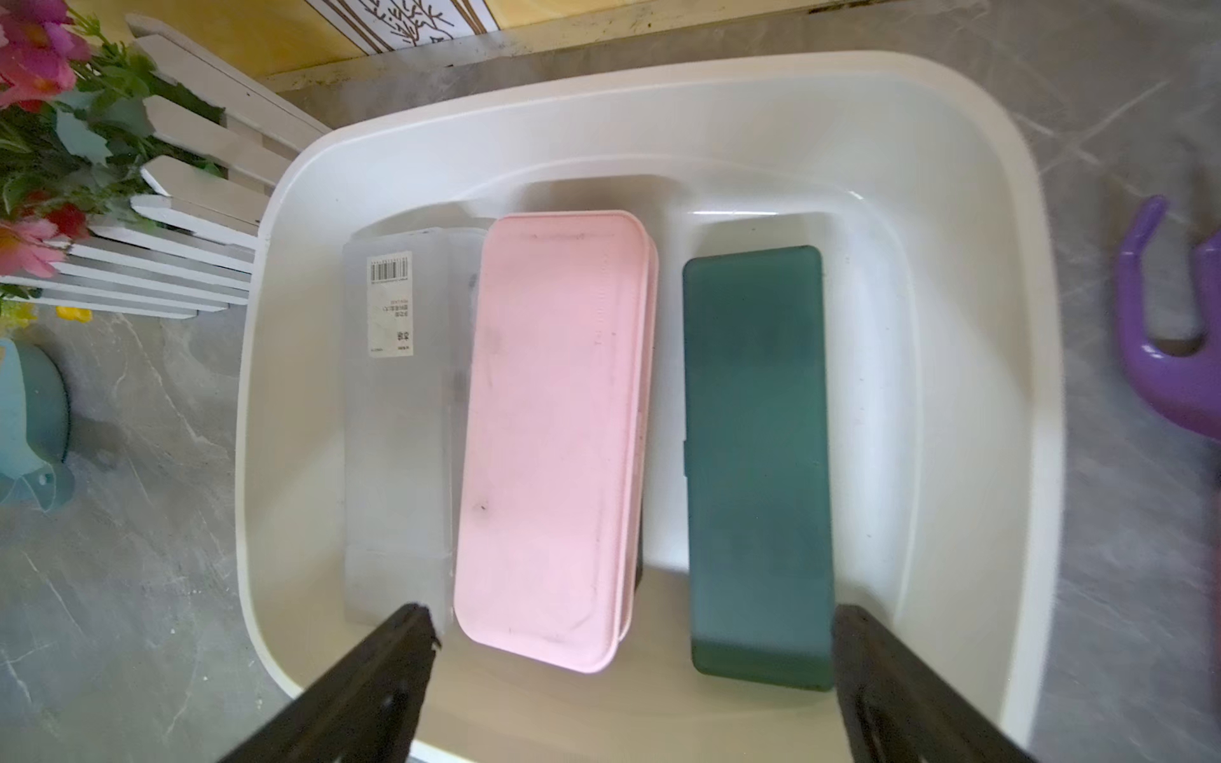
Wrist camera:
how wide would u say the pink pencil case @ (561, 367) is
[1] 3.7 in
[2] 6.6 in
[1]

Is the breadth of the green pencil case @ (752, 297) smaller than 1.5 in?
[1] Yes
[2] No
[2]

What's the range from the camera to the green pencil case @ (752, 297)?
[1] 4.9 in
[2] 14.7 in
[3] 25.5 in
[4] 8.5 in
[4]

